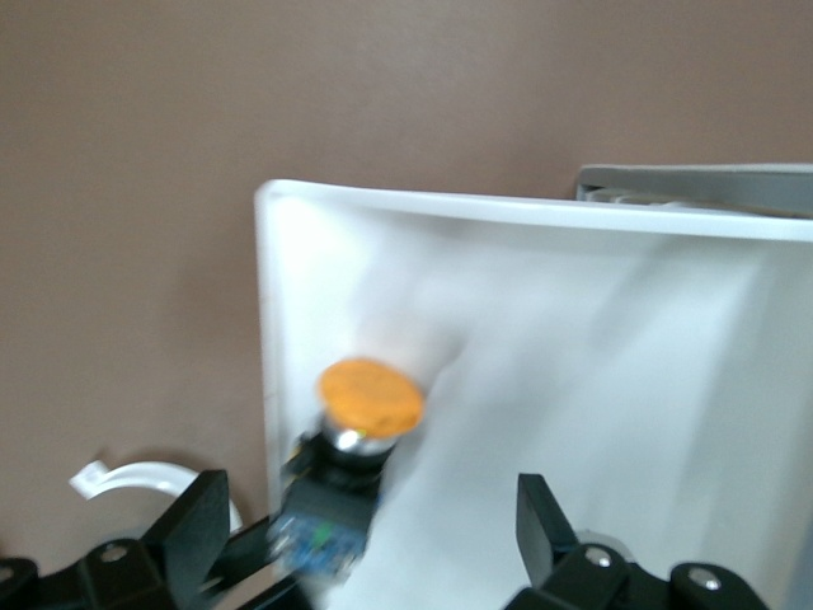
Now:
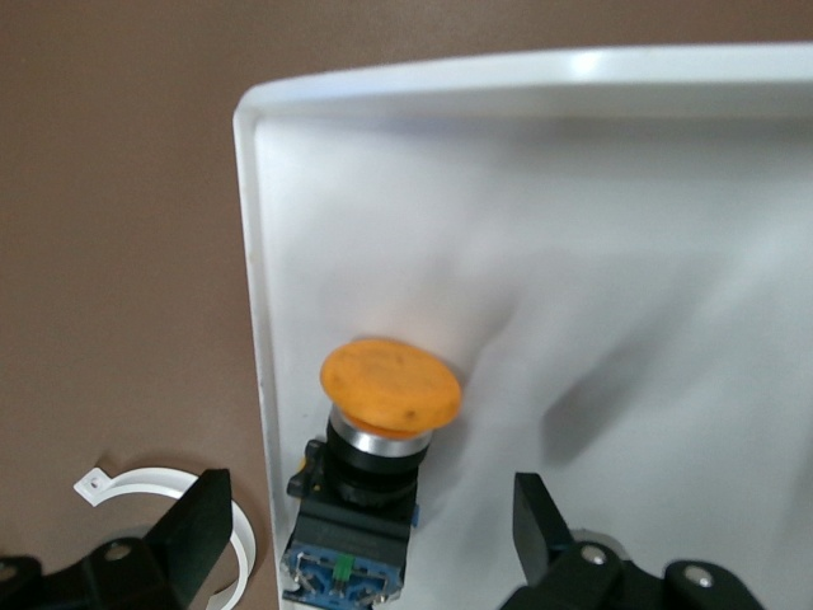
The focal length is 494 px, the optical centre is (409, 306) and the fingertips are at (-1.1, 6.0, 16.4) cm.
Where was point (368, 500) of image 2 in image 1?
[345, 484]
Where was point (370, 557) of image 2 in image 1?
[344, 526]
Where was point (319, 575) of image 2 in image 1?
[302, 537]
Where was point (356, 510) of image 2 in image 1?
[335, 491]
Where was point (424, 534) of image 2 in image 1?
[385, 511]
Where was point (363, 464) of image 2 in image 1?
[343, 458]
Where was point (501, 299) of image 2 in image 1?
[456, 337]
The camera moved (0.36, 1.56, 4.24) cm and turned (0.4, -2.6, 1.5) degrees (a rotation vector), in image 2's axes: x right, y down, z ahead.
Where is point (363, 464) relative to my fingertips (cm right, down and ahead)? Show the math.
Same point in image 1: (343, 458)
Lens distortion: small
Without the rotation = (343, 458) rotated by (-0.4, 2.6, -1.5) degrees = (370, 462)
Disparity in x = 370 - 363 = 7 px, too small to triangulate
Estimated depth ≈ 16.3 cm
Right of the camera = (x - centre x) × depth / focal length = (363 - 409) × 16.3 / 494 = -1.5 cm
Down from the camera = (y - centre y) × depth / focal length = (464 - 306) × 16.3 / 494 = 5.2 cm
From the fingertips = (right, down, depth) - fingertips = (-1.5, 5.2, 16.3) - (-1.1, 6.0, 16.4) = (-0.4, -0.8, -0.1) cm
Between the fingers? yes
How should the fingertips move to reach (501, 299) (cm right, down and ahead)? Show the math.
Same point in image 1: (456, 337)
Lens distortion: small
Without the rotation = (456, 337) rotated by (-0.4, 2.6, -1.5) degrees = (480, 339)
Disparity in y = 339 - 299 = 40 px
Pixels from centre = 339 - 306 = 33 px
Depth = (focal length × move down - pixels from centre × move ahead) / disparity = (494 × 1.56 - 33 × 4.24) / 40 = (770.64 - 139.92) / 40 = 630.72 / 40 = 15.8 cm
Right of the camera = (x - centre x) × depth / focal length = (501 - 409) × 15.8 / 494 = 2.9 cm
Down from the camera = (y - centre y) × depth / focal length = (299 - 306) × 15.8 / 494 = -0.2 cm
From the fingertips = (right, down, depth) - fingertips = (2.9, -0.2, 15.8) - (-1.1, 6.0, 16.4) = (4.0, -6.2, -0.6) cm
Between the fingers? no
